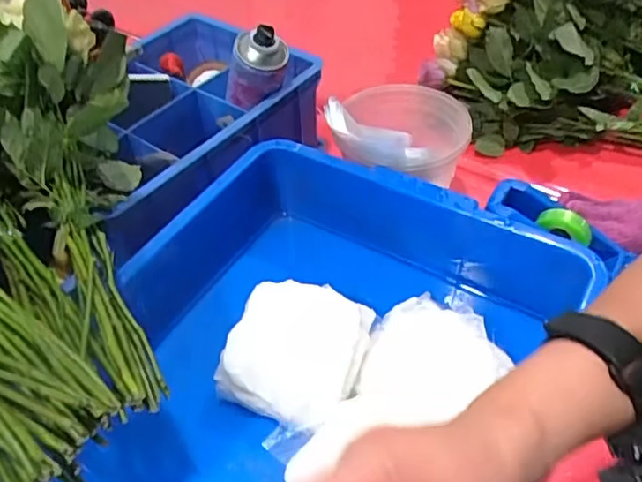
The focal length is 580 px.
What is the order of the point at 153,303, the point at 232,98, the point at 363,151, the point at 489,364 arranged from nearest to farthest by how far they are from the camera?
1. the point at 489,364
2. the point at 153,303
3. the point at 363,151
4. the point at 232,98

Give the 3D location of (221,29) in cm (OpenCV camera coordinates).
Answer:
(-14.5, -31.0, 86.1)

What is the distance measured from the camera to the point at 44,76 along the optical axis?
56.1 cm

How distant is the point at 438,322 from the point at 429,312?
0.050ft

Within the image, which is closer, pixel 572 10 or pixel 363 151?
pixel 363 151

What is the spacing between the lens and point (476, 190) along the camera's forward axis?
0.81 m

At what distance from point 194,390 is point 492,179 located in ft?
1.64

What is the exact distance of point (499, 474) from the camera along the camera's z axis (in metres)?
0.25

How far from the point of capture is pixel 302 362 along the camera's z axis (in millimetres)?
586

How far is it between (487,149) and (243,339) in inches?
18.97

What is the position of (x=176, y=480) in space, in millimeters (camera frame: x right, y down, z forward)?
(-130, 217, 533)

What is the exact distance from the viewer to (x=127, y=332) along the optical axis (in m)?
0.46

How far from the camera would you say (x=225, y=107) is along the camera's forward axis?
757 millimetres

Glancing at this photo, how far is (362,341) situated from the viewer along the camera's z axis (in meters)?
0.57

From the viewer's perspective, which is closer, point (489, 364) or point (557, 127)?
point (489, 364)

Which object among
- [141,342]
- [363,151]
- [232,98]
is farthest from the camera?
[232,98]

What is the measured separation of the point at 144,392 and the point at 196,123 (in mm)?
480

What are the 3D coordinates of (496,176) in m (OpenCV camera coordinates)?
(0.257, -0.093, 0.845)

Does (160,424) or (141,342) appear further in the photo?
(160,424)

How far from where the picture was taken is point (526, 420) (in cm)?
27.1

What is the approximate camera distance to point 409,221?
2.103ft

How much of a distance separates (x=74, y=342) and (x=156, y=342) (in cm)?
17.2

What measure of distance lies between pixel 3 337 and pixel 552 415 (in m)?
0.35
